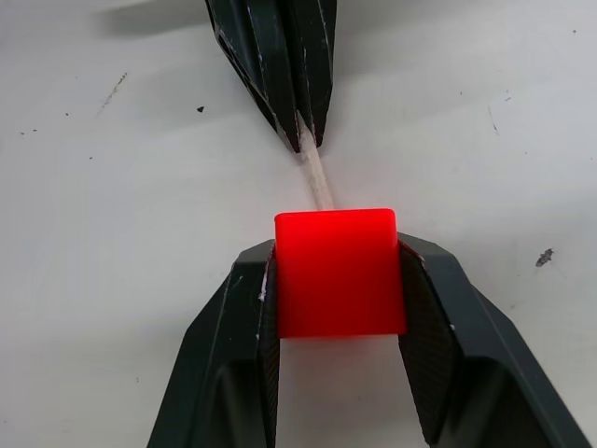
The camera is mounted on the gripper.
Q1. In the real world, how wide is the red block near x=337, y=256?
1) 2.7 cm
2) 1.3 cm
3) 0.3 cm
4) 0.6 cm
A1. 1

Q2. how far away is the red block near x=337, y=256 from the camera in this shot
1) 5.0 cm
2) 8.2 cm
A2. 2

